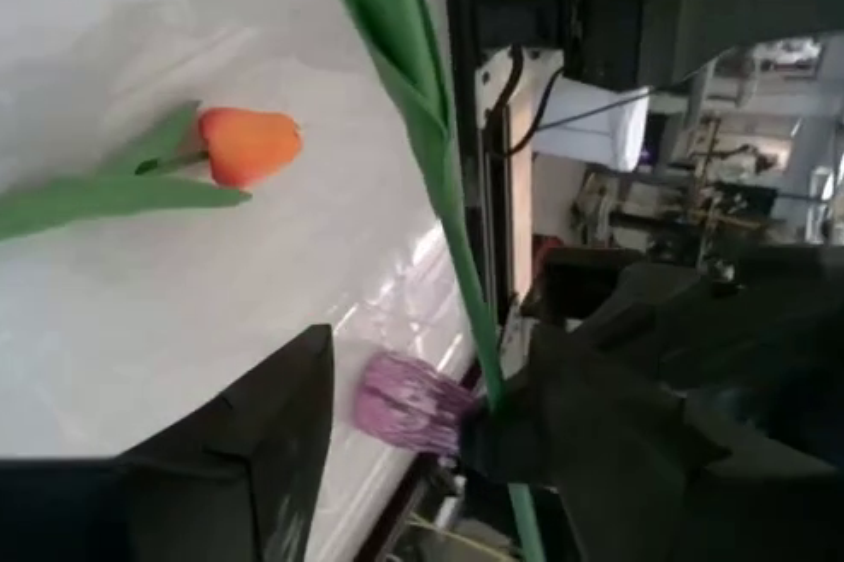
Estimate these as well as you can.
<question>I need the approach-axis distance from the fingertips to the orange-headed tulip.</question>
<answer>14.0 centimetres</answer>
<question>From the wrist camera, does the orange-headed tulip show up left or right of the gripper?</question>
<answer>Left</answer>
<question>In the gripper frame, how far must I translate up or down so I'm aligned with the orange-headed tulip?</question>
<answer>Up by 2.2 centimetres</answer>
